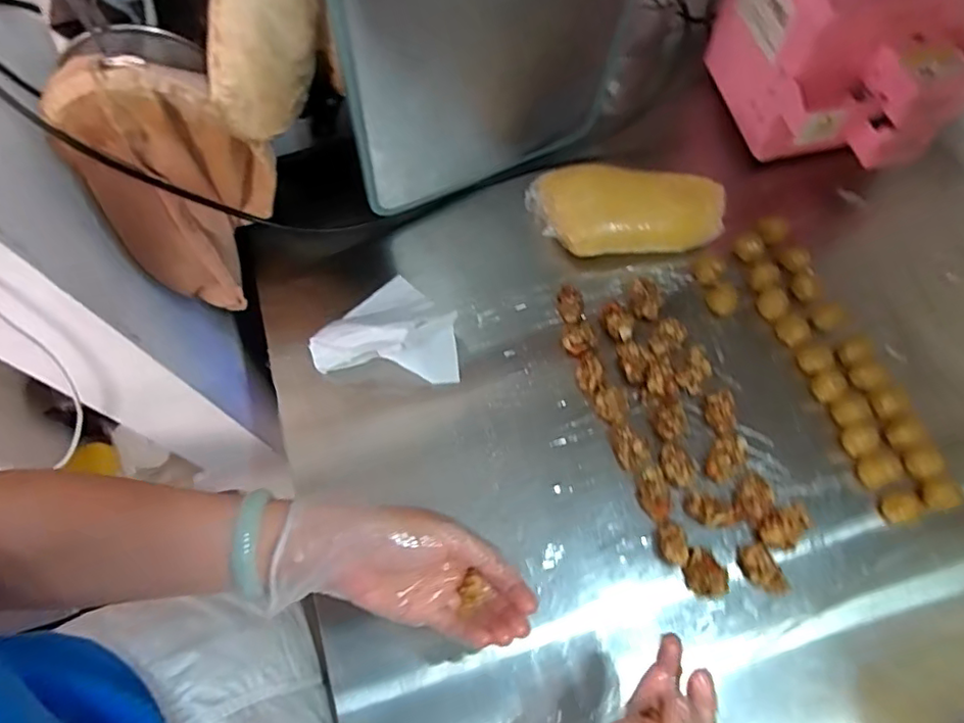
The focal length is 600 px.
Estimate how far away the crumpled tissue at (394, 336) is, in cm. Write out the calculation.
Edge pixels: (309, 341), (456, 341)
Real span ≈ 14.6 cm
Span in the image = 456 - 309 = 147 px
Depth = focal length * real span / span in the image = 600 * 14.6 / 147 = 59.6 cm
